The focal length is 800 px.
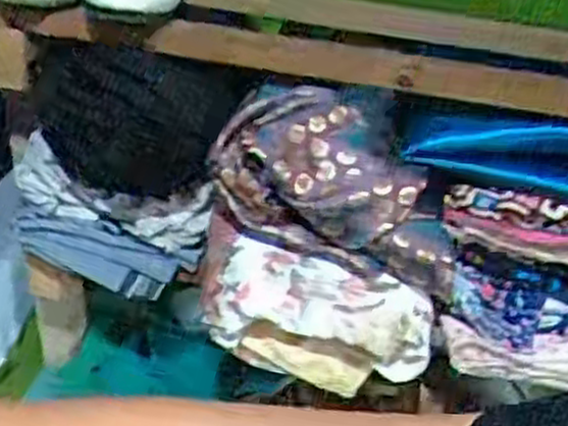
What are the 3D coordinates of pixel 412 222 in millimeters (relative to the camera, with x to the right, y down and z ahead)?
(112, 8, 698)

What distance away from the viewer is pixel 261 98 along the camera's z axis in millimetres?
702

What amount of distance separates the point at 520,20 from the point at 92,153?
1.495ft

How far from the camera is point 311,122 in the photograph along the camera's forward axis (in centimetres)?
68.8

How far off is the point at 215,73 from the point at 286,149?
10.7 centimetres

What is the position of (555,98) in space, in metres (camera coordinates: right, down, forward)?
(0.233, -0.099, 0.686)

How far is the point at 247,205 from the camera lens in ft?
2.316

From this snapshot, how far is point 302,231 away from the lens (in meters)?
0.708

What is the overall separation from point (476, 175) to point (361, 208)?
116mm

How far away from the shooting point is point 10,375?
105.1 centimetres

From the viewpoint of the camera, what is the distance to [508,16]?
0.813 meters

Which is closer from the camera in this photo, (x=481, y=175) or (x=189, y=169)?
(x=481, y=175)

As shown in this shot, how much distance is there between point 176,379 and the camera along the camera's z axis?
1.054 metres

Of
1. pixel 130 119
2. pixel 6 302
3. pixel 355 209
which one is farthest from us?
pixel 6 302

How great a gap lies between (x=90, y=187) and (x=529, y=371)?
17.95 inches

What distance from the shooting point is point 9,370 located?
1057 mm

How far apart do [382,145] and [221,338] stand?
0.224 meters

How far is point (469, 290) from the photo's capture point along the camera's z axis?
0.722 m

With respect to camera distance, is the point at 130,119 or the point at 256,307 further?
the point at 130,119

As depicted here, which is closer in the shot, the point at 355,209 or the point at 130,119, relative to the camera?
the point at 355,209

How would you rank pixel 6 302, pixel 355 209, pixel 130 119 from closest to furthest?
pixel 355 209
pixel 130 119
pixel 6 302

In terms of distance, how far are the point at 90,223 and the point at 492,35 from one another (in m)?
0.467

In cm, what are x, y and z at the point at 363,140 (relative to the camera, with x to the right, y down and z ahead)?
(6.9, -6.4, 70.0)
